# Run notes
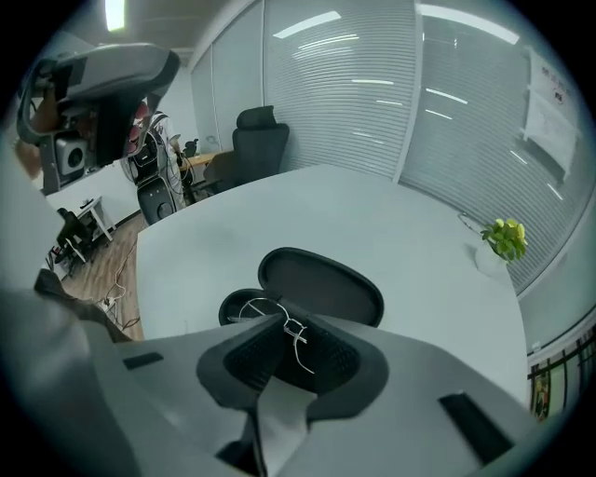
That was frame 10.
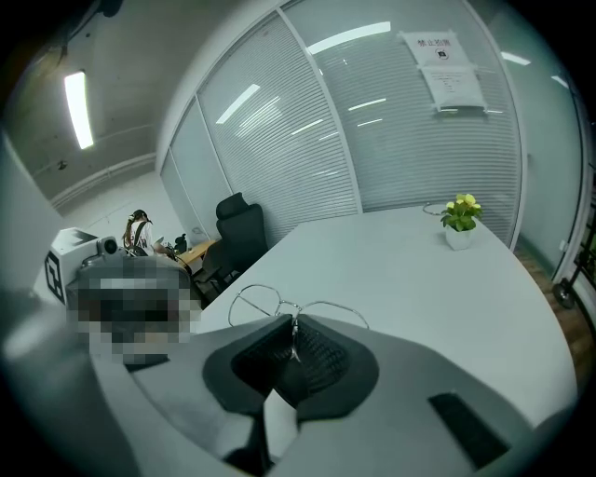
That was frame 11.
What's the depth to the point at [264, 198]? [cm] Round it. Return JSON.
{"estimate_cm": 110}
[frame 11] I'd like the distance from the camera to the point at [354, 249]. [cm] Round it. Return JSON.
{"estimate_cm": 51}
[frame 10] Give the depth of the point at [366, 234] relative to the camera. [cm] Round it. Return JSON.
{"estimate_cm": 30}
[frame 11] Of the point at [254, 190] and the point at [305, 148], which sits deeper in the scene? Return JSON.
{"estimate": "point at [254, 190]"}
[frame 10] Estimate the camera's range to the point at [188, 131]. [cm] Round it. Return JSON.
{"estimate_cm": 174}
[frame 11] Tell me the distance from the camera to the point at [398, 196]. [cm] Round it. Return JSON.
{"estimate_cm": 67}
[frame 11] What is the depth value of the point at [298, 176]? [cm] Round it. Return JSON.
{"estimate_cm": 88}
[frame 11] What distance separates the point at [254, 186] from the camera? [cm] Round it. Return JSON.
{"estimate_cm": 108}
